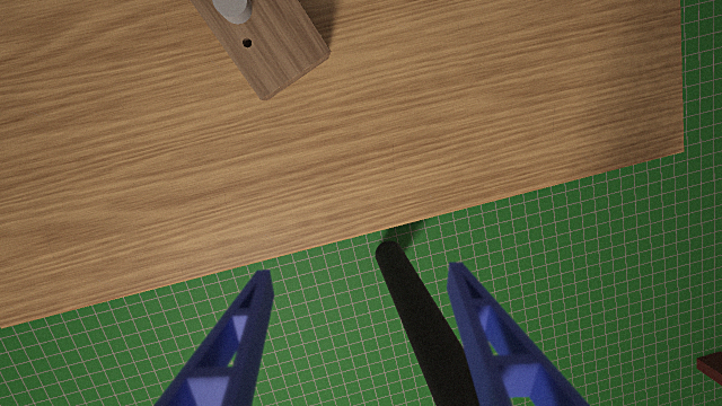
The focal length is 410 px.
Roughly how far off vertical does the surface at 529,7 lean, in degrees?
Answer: 90 degrees.
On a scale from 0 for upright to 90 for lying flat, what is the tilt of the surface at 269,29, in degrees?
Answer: 90 degrees.
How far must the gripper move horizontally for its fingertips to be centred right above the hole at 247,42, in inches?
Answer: 4 in.
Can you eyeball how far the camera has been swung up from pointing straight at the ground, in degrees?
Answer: 15 degrees.
